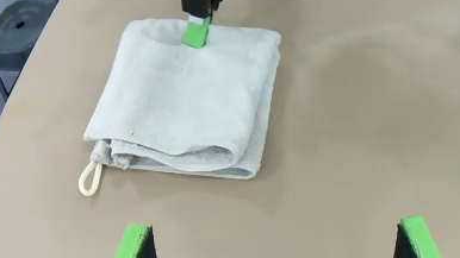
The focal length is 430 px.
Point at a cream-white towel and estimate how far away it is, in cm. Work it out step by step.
Position in the image: (182, 108)
Edges: (97, 103), (267, 121)
Size in pixels = √((267 - 97)² + (121 - 103)²) = 171 px
Physical size ≈ 17.3 cm
Distance = focal length · physical size / size in pixels = 430 · 17.3 / 171 = 43.5 cm
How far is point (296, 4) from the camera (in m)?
0.535
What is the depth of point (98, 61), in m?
0.485
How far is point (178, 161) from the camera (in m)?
0.388
